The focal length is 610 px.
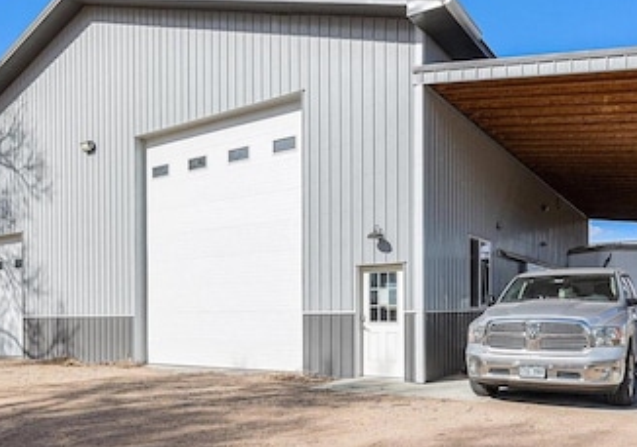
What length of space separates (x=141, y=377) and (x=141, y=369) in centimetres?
152

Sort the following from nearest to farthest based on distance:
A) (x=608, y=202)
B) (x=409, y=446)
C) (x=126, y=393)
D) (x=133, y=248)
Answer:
1. (x=409, y=446)
2. (x=126, y=393)
3. (x=133, y=248)
4. (x=608, y=202)

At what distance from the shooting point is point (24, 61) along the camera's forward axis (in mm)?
16903

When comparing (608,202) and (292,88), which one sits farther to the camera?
(608,202)

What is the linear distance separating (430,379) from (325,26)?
6.73 meters

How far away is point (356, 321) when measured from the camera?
11046 millimetres

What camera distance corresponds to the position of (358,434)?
6353mm

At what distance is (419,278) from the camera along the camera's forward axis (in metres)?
10.6

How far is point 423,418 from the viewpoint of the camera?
23.6 feet

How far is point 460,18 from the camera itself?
1086 cm

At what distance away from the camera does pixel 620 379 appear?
7.58 metres

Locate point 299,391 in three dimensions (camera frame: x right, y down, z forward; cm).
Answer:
(-30, 271, 949)

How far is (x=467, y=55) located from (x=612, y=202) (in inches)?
509

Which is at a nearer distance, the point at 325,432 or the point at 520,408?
the point at 325,432

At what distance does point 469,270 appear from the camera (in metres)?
12.8

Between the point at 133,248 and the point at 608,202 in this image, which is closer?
the point at 133,248

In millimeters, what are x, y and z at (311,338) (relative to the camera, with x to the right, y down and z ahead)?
(-141, 2214, 11388)

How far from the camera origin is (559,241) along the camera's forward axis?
21.8 m

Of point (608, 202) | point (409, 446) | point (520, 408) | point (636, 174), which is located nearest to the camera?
point (409, 446)

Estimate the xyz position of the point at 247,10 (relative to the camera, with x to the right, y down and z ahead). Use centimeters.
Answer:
(-145, -414, 1272)

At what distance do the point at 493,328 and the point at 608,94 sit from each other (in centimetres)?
497

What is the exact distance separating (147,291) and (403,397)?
296 inches

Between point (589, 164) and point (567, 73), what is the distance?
772 cm
